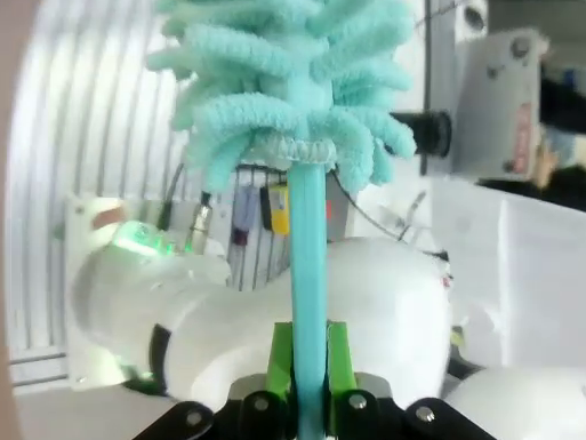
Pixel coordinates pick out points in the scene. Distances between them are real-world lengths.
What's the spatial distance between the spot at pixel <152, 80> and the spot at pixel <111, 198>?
about 4.4 in
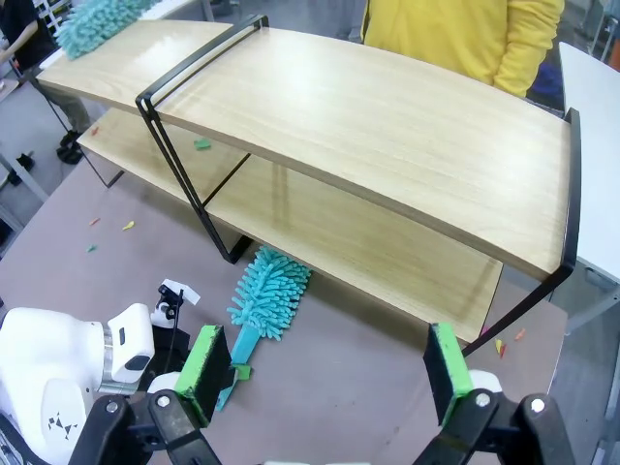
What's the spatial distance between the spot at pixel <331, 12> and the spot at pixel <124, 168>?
about 74.8 in
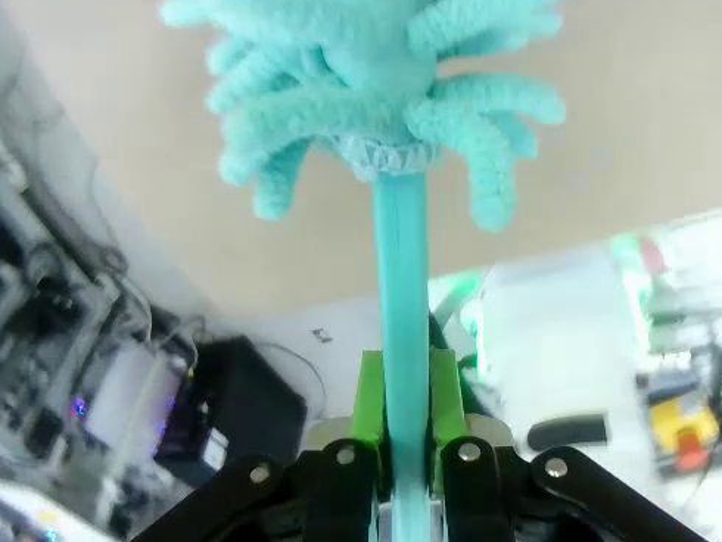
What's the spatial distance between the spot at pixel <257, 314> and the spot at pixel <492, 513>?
about 11.0 in
